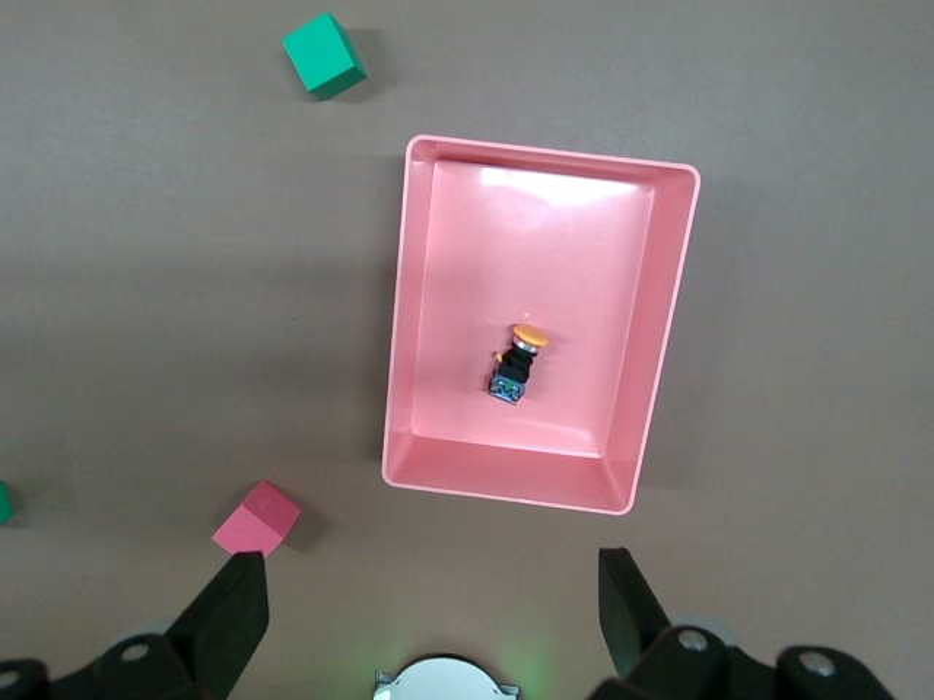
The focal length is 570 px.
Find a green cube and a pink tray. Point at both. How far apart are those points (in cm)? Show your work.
Green cube: pixel (323, 54), depth ≈ 48.7 cm
Pink tray: pixel (559, 241), depth ≈ 56.7 cm
Gap in the image plane ≈ 26.3 cm
Depth gap = 56.7 - 48.7 = 8.0 cm
Total distance = √(gap in the image plane² + depth gap²) = √(26.3² + 8.0²) = 27.5 cm
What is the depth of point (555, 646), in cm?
70.0
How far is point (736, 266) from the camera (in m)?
0.561
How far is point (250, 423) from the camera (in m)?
0.646
